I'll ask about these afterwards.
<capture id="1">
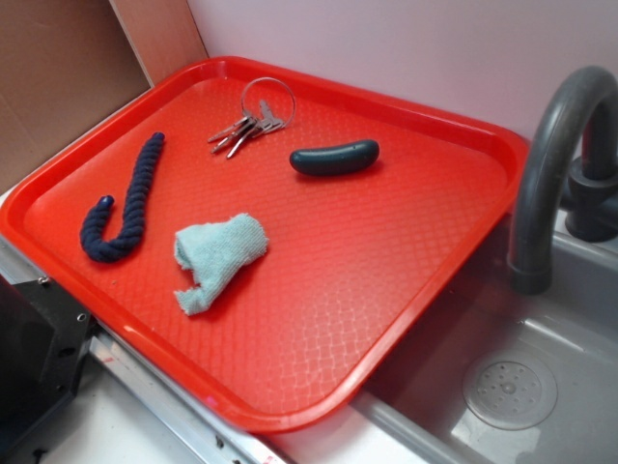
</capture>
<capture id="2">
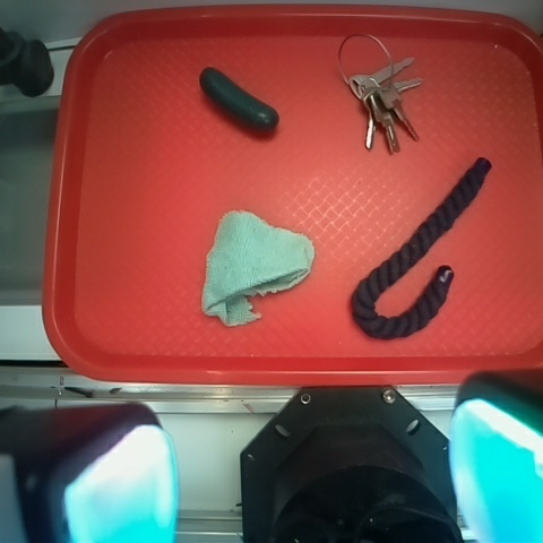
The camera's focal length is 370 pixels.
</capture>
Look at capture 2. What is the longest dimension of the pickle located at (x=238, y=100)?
77 millimetres.
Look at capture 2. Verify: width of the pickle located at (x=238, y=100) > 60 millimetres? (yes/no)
No.
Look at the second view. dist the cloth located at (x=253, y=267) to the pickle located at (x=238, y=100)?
136 millimetres.
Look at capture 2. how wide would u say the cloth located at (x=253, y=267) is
67 millimetres.
